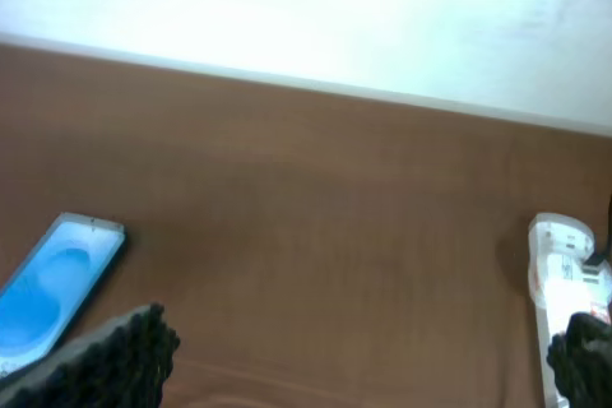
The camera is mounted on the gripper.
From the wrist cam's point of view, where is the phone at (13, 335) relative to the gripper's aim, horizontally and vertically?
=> 30.3cm to the left, then 19.6cm down
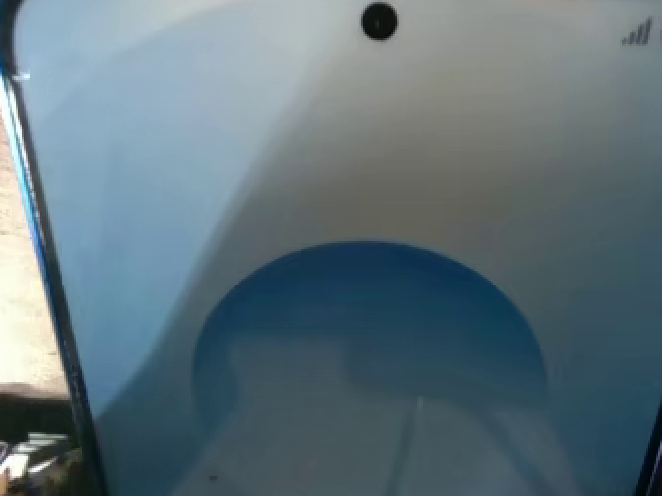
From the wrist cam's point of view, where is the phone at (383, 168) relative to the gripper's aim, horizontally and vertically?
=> 0.1cm to the right, then 5.2cm up
